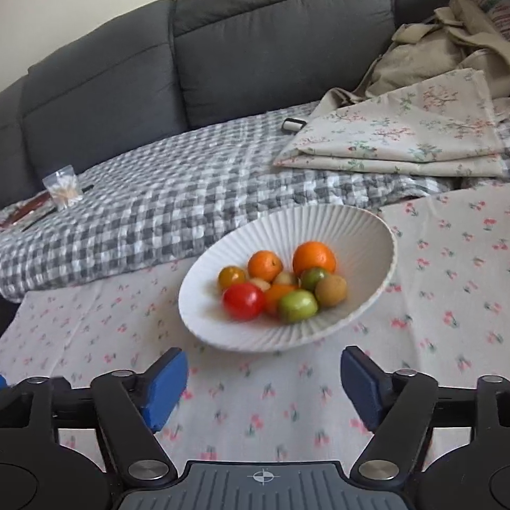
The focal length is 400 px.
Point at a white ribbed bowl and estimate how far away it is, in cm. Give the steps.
Position in the image: (359, 237)
Opposite edges: (187, 328), (389, 229)
Size in the image = √((389 − 187)² + (328 − 229)²) = 225 px
True size ≈ 21.0 cm
Depth = focal length × true size / size in the image = 400 × 21.0 / 225 = 37.3 cm
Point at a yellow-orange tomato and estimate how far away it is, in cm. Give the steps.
Position in the image: (265, 263)
Opposite edges: (248, 260), (281, 270)
Size in the image = √((281 − 248)² + (270 − 260)²) = 34 px
True size ≈ 3.5 cm
Depth = focal length × true size / size in the image = 400 × 3.5 / 34 = 41.2 cm
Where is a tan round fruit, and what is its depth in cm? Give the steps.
Position in the image: (330, 292)
Opposite edges: (316, 298), (346, 283)
Size in the image = √((346 − 316)² + (298 − 283)²) = 34 px
True size ≈ 2.9 cm
Depth = focal length × true size / size in the image = 400 × 2.9 / 34 = 34.1 cm
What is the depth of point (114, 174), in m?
0.860
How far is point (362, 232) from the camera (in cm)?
39.3
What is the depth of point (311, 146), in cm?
50.4
